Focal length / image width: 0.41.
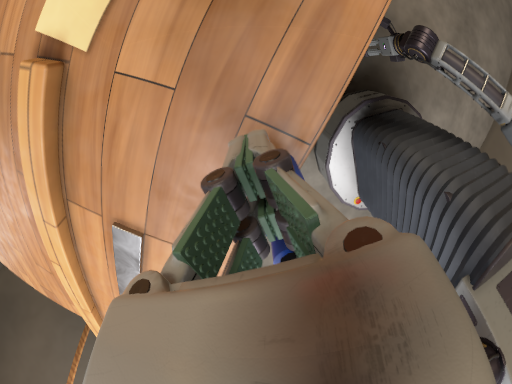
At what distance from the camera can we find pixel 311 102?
0.670ft

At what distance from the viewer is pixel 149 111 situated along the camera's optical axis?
202mm

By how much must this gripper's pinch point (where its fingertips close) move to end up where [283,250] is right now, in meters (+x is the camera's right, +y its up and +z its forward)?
(0.015, -0.045, 0.001)

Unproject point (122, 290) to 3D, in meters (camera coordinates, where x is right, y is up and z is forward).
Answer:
(-0.304, -0.225, 0.380)

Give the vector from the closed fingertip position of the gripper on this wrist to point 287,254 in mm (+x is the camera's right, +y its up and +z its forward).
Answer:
(17, -48, 2)

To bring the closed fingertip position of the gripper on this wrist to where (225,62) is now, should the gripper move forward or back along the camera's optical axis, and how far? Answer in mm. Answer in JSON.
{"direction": "forward", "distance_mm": 51}

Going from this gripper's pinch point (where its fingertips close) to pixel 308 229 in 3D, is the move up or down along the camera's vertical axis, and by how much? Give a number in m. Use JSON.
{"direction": "down", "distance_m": 0.018}

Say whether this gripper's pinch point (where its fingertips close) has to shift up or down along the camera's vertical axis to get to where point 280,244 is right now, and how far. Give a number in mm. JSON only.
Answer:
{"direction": "down", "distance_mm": 43}

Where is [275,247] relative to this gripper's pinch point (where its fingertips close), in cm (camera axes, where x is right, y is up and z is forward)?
(1.0, -4.6, 1.0)

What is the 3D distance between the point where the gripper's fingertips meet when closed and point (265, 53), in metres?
0.136

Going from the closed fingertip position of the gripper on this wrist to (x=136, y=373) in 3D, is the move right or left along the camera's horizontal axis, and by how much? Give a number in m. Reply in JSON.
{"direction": "left", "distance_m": 0.026}

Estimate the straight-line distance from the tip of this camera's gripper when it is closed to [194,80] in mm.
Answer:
137

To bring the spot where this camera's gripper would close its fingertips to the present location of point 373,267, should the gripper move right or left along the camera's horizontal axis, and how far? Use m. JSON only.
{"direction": "right", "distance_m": 0.017}

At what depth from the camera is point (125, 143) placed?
0.219m

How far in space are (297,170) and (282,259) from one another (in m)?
0.097

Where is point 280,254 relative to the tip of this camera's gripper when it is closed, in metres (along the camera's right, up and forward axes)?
(0.013, -0.048, 0.003)

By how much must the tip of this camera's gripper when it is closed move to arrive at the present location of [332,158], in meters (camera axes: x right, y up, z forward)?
(0.321, 0.133, 0.721)

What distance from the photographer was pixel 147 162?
23.4 centimetres
